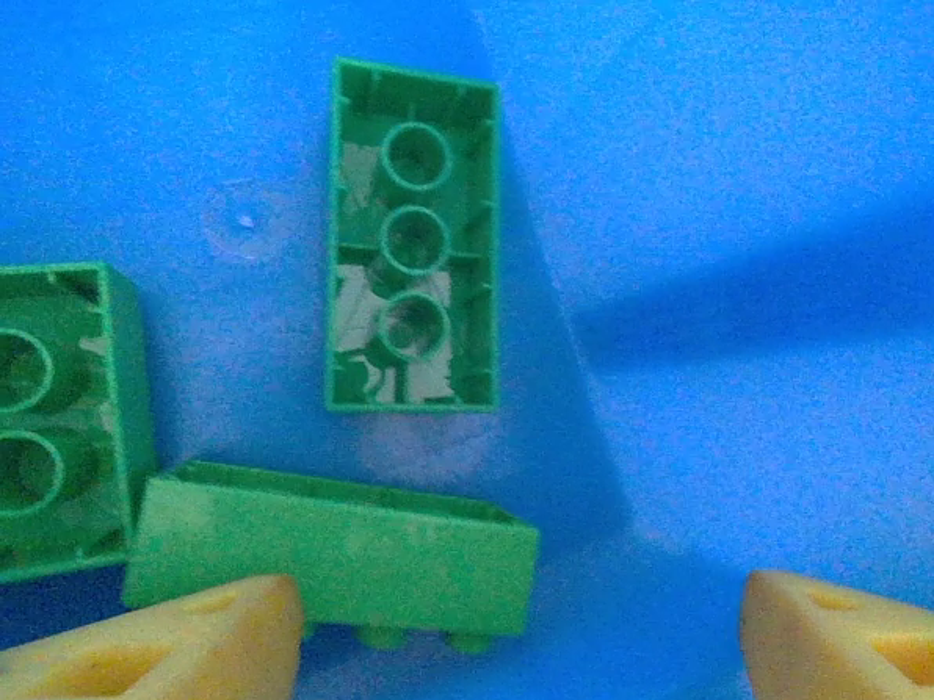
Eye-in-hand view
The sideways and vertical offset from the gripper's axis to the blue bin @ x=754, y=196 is 4.1 centimetres to the right and 5.4 centimetres up.
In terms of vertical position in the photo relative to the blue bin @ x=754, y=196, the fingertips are further down.
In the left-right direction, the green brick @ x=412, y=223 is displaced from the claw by 2.0 centimetres to the left.
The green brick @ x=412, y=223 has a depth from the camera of 11.8 centimetres.
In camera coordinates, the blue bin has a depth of 10.6 centimetres.
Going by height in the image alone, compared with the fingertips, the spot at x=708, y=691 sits lower.
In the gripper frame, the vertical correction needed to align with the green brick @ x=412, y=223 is 4.7 centimetres up.
